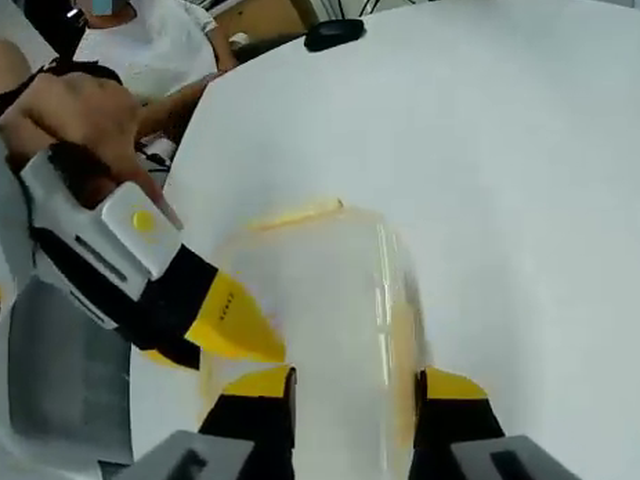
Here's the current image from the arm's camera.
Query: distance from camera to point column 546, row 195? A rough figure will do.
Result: 17 centimeters
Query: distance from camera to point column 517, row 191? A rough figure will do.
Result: 18 centimeters
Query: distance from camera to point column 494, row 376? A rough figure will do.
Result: 14 centimeters
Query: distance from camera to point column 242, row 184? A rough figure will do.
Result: 31 centimeters
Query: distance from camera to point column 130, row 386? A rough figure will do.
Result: 28 centimeters
